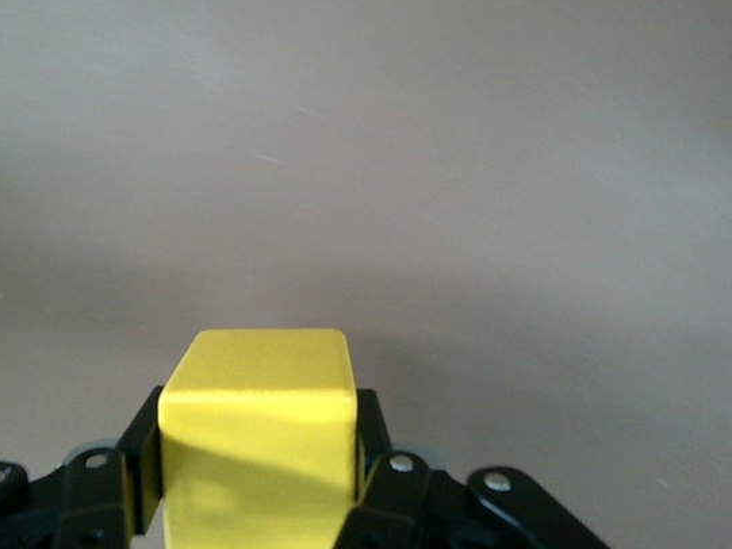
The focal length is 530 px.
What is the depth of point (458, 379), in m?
0.30
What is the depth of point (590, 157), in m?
0.28
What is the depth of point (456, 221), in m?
0.29
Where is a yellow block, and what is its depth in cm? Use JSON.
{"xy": [259, 403], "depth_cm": 13.2}
